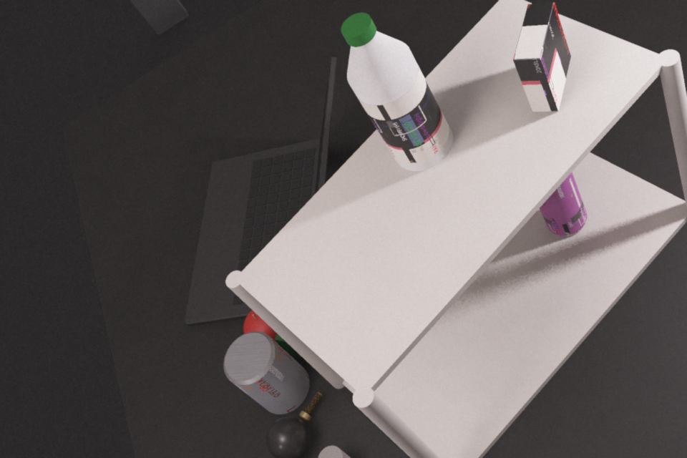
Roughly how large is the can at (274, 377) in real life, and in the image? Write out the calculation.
True size ≈ 12.4 cm
Edge pixels: (232, 344), (303, 401)
Size in the image = √((303 − 232)² + (401 − 344)²) = 91 px
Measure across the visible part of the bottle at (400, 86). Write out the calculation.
True size ≈ 6.4 cm
Edge pixels: (363, 106), (422, 75)
Size in the image = √((422 − 363)² + (106 − 75)²) = 67 px
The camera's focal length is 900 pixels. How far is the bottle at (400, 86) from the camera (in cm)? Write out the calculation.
Distance = focal length × true size / size in the image = 900 × 6.4 / 67 = 86.0 cm
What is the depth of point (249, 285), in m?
0.961
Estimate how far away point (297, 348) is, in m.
1.087
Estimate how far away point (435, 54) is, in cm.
143.7
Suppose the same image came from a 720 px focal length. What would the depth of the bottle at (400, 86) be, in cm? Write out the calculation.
Distance = focal length × true size / size in the image = 720 × 6.4 / 67 = 68.8 cm
